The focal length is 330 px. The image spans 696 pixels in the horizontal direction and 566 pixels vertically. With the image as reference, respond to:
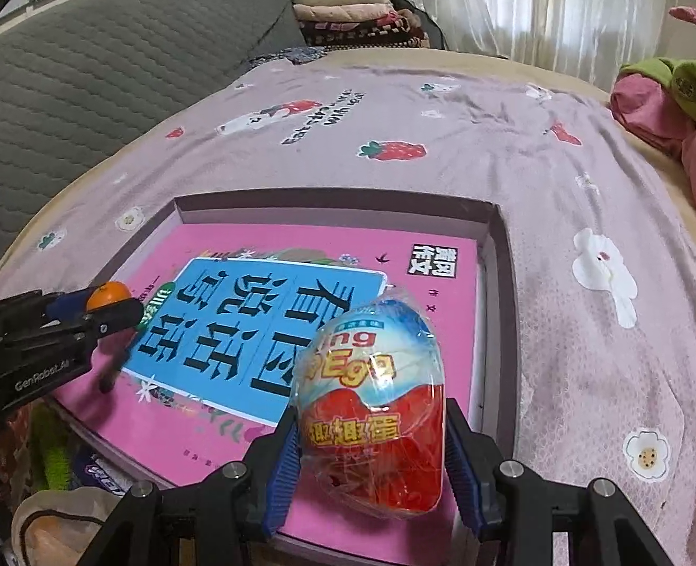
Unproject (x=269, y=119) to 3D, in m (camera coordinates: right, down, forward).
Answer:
(-0.134, -0.277, 0.487)

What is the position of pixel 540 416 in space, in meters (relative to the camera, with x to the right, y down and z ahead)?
(0.094, 0.063, 0.128)

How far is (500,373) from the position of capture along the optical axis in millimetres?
135

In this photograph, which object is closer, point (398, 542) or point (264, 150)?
point (398, 542)

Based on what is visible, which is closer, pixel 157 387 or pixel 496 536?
pixel 496 536

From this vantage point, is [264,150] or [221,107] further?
[221,107]

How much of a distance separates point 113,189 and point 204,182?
0.706ft

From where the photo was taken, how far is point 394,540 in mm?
96

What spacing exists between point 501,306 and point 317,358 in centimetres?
11.3

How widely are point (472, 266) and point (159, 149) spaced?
1.893ft

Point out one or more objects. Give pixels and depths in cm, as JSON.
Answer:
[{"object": "wrapped toy egg", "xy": [372, 409], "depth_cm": 8.3}]

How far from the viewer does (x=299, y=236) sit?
25.5 centimetres

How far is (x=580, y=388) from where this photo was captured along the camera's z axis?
0.134 m

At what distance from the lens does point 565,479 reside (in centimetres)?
10.5

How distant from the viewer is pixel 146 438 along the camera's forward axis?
14.1 cm

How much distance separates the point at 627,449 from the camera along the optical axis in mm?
106

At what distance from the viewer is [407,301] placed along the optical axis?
119 millimetres

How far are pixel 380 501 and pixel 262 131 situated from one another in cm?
49.7
